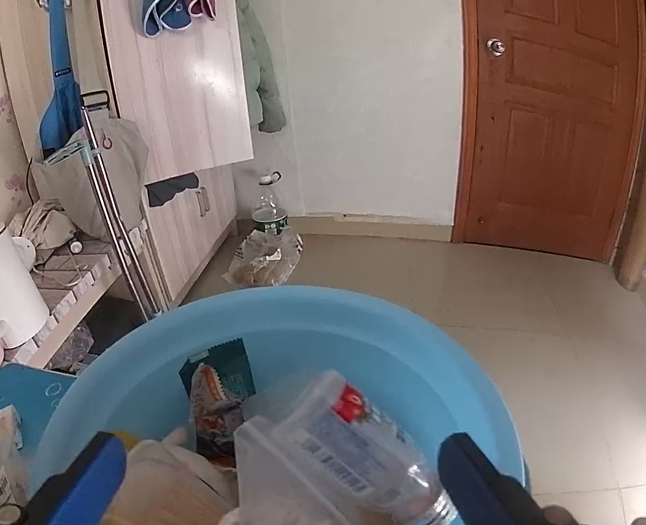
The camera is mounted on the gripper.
### Which of these is closer to the viewer: point (426,18) or point (16,226)?
point (16,226)

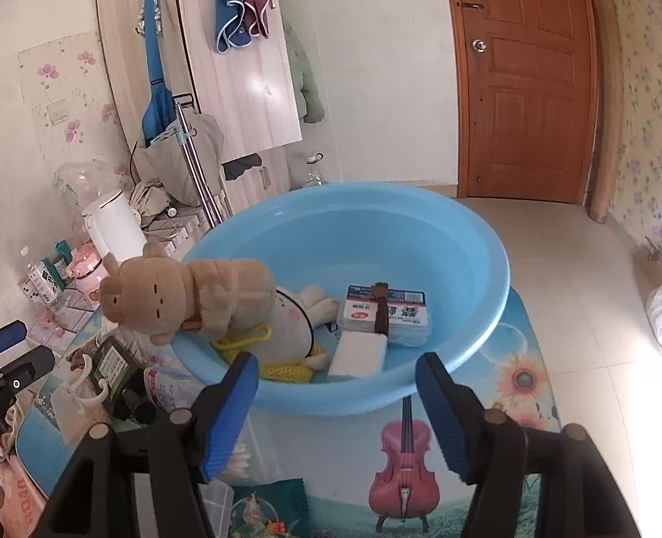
### Which of these is closer to the viewer: point (82,300) or point (573,172)?
point (82,300)

